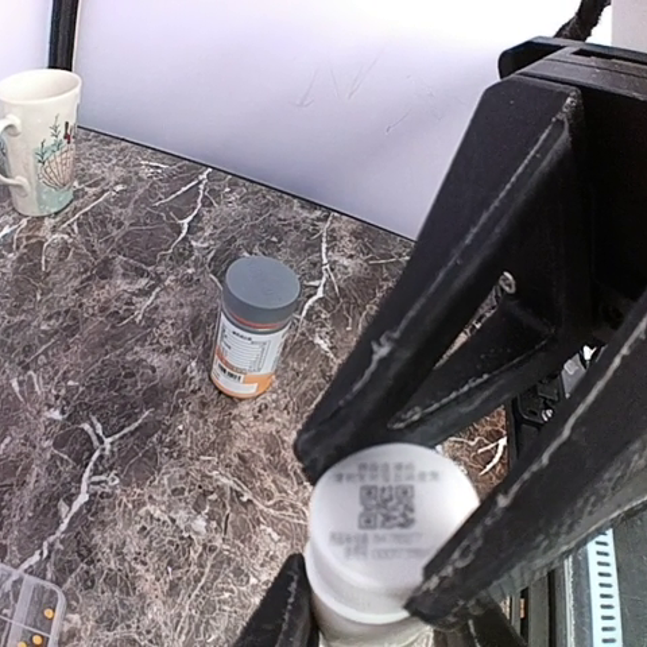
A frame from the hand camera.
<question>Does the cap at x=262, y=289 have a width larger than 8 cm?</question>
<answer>Nope.</answer>
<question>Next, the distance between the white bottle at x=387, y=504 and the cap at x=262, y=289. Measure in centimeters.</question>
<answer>24.8 cm.</answer>
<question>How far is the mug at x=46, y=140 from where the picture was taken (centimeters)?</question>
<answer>34.6 cm.</answer>
